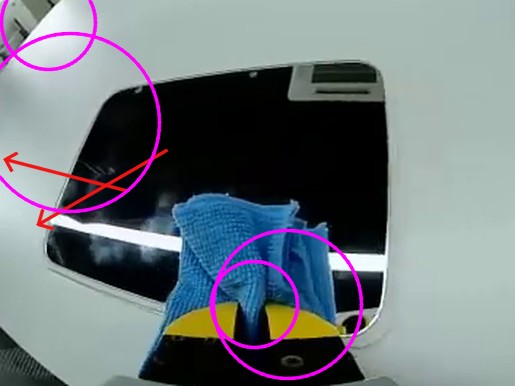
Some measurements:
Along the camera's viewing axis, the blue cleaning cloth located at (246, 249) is 114 mm out.
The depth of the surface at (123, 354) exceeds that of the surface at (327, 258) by 23 mm.
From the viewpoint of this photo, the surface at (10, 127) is 332 mm away.
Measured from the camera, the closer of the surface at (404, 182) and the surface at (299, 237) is the surface at (299, 237).
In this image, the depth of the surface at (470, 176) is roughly 133 mm.
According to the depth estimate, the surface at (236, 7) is 266 mm from the camera.
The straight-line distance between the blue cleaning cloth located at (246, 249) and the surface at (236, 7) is 256 mm.
